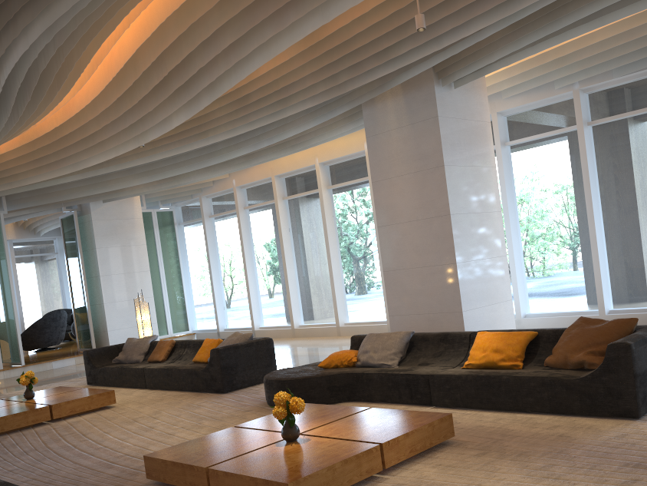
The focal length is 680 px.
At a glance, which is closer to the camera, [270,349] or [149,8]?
[149,8]

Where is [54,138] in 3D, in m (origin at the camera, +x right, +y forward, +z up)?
(-4.06, 10.62, 1.56)

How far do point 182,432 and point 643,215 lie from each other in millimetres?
6943

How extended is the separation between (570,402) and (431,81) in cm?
490

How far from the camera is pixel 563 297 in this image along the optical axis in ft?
34.1

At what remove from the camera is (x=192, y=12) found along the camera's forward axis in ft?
21.5

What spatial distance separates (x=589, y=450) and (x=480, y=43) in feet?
16.8

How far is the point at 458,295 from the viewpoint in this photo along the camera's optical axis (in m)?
8.59

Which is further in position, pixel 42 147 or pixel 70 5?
pixel 42 147

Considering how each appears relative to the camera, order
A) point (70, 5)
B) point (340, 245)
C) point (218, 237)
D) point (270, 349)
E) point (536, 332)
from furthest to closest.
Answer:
point (218, 237)
point (340, 245)
point (270, 349)
point (536, 332)
point (70, 5)

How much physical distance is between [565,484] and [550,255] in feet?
23.7

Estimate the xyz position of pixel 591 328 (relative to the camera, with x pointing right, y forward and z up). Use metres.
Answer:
(2.25, 5.57, -0.72)

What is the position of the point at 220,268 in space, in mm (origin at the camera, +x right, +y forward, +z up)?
(-2510, 16739, -625)

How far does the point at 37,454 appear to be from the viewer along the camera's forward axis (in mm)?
6399

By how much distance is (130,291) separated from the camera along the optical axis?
1593 cm

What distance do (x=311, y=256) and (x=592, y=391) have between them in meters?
9.73

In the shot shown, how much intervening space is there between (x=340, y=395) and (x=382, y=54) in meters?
3.76

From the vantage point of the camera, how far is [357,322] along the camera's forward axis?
13547 mm

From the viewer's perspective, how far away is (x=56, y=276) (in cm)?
2259

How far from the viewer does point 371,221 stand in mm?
13133

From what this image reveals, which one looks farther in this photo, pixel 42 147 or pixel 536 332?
pixel 42 147

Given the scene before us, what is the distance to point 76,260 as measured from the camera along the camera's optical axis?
51.9ft

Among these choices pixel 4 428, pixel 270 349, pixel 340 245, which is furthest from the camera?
pixel 340 245
